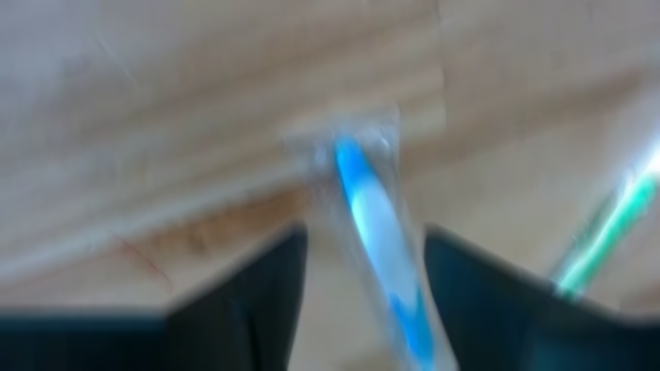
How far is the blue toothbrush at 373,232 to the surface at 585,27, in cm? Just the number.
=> 7.5
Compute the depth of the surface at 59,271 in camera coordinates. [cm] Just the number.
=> 9.2
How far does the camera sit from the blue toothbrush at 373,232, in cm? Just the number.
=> 9.7
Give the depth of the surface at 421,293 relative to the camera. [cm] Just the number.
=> 12.0
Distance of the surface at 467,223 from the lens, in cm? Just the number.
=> 11.1
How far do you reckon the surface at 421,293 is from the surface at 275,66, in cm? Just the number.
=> 9.1
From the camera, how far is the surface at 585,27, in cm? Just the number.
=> 8.2
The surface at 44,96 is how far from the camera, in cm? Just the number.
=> 6.8
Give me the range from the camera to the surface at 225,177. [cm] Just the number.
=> 8.6
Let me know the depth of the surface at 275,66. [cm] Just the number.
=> 7.3
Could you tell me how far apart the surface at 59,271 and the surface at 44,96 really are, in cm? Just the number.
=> 5.2
